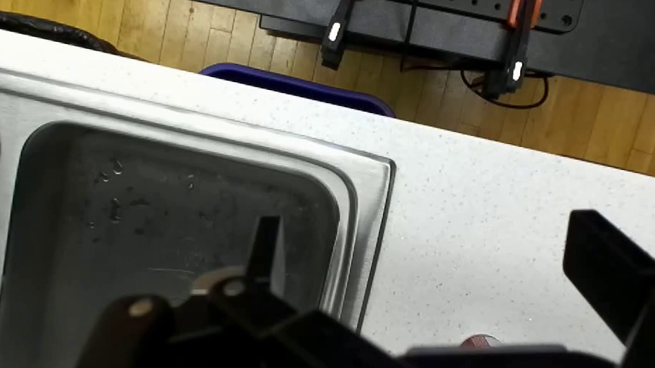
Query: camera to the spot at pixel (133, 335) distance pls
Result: 99 mm
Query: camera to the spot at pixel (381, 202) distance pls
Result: 558 mm
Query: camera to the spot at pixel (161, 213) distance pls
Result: 697 mm
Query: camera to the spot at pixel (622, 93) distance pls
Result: 1333 mm
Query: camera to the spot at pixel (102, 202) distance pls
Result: 688 mm
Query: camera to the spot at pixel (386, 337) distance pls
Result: 586 mm
